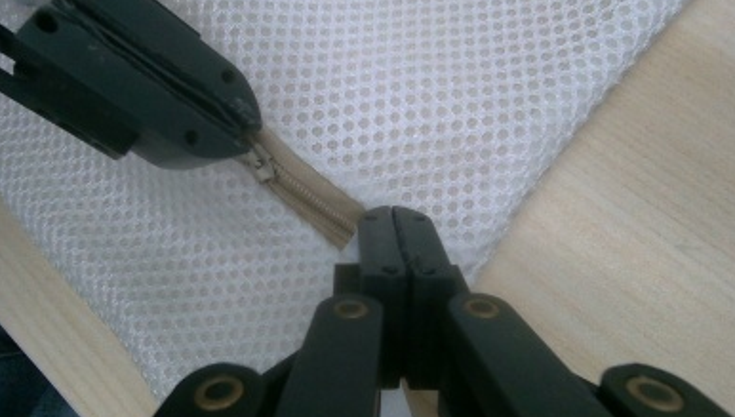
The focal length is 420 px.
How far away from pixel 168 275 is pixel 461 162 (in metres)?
0.089

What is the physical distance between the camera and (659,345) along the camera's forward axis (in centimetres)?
10.7

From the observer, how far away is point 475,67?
0.119 meters

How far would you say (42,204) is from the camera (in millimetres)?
126

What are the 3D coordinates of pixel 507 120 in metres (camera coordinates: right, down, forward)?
(0.038, -0.024, 0.114)

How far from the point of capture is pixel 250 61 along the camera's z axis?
124 millimetres

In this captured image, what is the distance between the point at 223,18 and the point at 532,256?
0.115 meters

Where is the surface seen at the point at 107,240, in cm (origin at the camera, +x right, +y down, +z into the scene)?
(-7.8, 1.0, 12.1)

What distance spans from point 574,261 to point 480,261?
0.98 inches

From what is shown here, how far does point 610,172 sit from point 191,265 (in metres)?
0.120

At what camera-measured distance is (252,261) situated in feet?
0.382

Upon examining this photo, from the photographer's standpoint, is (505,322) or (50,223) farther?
(50,223)

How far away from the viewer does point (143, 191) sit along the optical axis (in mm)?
123

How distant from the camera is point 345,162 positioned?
4.62 inches

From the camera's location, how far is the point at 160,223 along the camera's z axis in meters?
0.121

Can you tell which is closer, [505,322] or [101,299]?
[505,322]

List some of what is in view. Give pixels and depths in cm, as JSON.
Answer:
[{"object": "beige zipper", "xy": [307, 197], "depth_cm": 11.7}]
